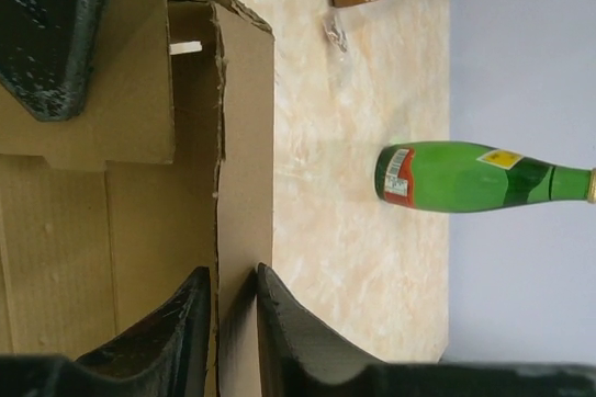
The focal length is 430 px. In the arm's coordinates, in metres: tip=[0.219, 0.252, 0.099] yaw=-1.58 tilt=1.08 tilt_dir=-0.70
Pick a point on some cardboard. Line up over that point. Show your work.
Cardboard: pixel (45, 235)
Going straight down, the gripper lands at: (233, 274)
Error right in the image ≈ -0.023 m
Error up in the image ≈ 0.007 m
Image right, in the arm's axes = (cos(yaw), sin(yaw)) = (cos(-1.58), sin(-1.58)) = (-0.009, -1.000)
Image up, in the arm's axes = (-sin(yaw), cos(yaw)) = (1.000, -0.009)
Move = error right · image right + error up · image up = -0.023 · (-0.009, -1.000) + 0.007 · (1.000, -0.009) = (0.007, 0.023) m
Goal = tip + move = (0.219, 0.252) + (0.007, 0.023) = (0.226, 0.275) m
Length of the move = √(0.007² + 0.023²) = 0.024 m
Lined up before the move (within 0.02 m)? 0.024 ≥ 0.02, so no
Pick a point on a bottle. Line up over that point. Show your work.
Bottle: pixel (446, 177)
Going straight down, the gripper lands at: (233, 274)
Error right in the image ≈ 0.304 m
Error up in the image ≈ 0.027 m
Image right, in the arm's axes = (cos(yaw), sin(yaw)) = (cos(-1.58), sin(-1.58)) = (-0.009, -1.000)
Image up, in the arm's axes = (-sin(yaw), cos(yaw)) = (1.000, -0.009)
Move = error right · image right + error up · image up = 0.304 · (-0.009, -1.000) + 0.027 · (1.000, -0.009) = (0.024, -0.304) m
Goal = tip + move = (0.219, 0.252) + (0.024, -0.304) = (0.243, -0.052) m
Length of the move = √(0.024² + (-0.304)²) = 0.305 m
Lined up before the move (within 0.02 m)? 0.305 ≥ 0.02, so no
